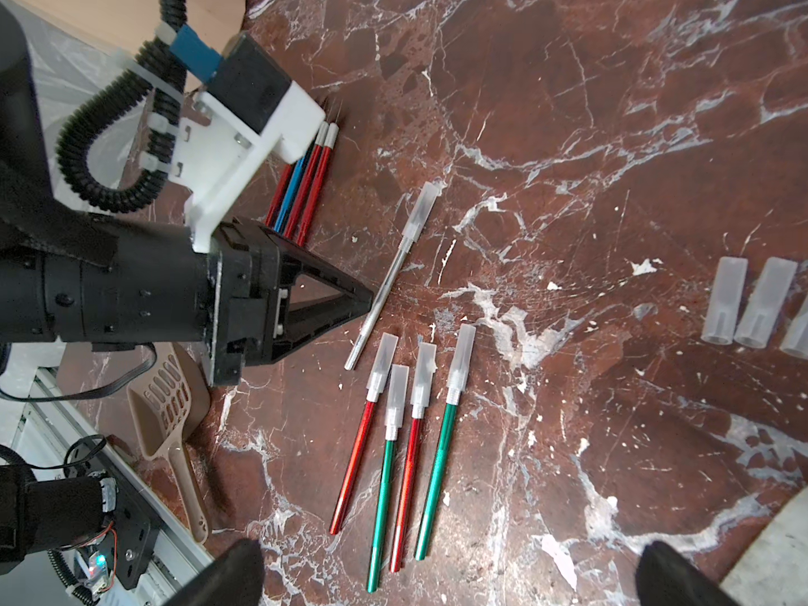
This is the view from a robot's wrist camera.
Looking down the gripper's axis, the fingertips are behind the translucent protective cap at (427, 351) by 6.6 in.
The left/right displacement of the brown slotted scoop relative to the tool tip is 11.7 in left.
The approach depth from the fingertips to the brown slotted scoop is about 10.6 in.
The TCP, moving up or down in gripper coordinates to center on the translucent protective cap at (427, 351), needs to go 1.4 in down.
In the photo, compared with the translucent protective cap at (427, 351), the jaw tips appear lower.
